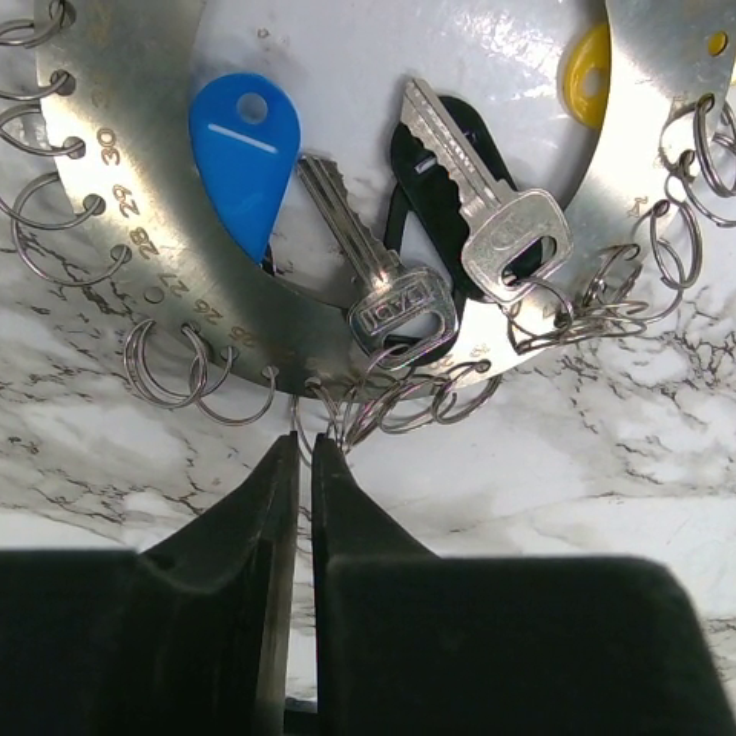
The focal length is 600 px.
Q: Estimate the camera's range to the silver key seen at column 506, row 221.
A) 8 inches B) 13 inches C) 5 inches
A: C) 5 inches
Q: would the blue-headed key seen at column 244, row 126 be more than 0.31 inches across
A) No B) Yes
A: B) Yes
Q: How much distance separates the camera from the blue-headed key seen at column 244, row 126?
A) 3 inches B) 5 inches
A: B) 5 inches
